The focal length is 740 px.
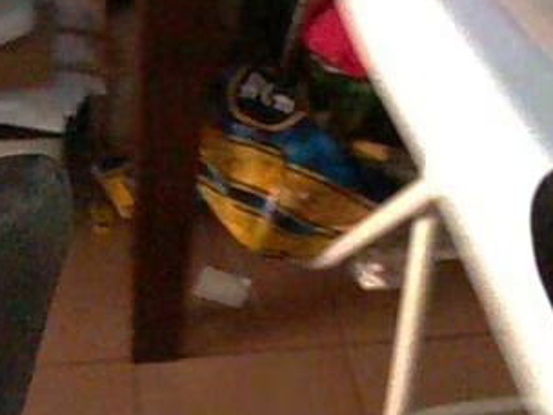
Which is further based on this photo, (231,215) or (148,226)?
(231,215)

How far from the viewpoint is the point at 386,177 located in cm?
87.3

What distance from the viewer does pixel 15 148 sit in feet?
2.814

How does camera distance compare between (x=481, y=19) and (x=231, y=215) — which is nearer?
(x=481, y=19)

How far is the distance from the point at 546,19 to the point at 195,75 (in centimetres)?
37.4

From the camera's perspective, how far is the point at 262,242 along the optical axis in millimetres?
901

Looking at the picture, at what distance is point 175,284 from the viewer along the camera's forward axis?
800mm

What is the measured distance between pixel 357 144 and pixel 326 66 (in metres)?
0.134

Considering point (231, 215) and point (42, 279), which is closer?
point (42, 279)

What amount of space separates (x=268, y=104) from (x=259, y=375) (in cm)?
33.8

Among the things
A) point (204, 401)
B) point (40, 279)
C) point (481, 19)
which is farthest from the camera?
point (204, 401)

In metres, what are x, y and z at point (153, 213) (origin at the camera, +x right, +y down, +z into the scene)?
(-0.117, 0.005, 0.706)

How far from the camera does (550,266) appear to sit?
0.320 ft

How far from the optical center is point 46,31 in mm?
896

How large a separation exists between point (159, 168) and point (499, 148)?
0.486 m

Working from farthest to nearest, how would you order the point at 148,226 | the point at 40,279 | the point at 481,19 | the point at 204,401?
the point at 204,401
the point at 148,226
the point at 481,19
the point at 40,279

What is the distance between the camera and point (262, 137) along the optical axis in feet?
2.991

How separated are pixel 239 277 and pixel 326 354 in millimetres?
155

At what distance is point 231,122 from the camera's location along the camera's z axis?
933mm

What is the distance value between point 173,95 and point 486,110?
413 mm

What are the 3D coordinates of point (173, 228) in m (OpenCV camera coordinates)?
(-0.101, 0.020, 0.731)

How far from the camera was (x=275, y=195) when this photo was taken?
2.880 ft

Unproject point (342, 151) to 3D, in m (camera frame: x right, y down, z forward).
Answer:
(0.080, -0.067, 0.887)
